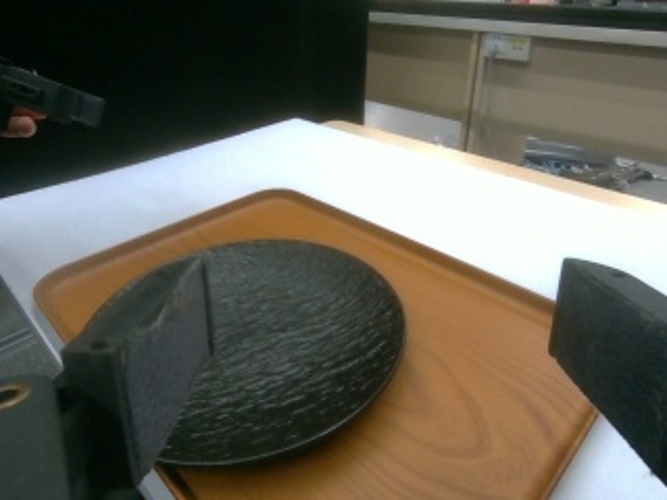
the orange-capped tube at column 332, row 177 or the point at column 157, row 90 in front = no orange-capped tube in view
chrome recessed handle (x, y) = no chrome recessed handle in view
plate position in the image = column 297, row 334
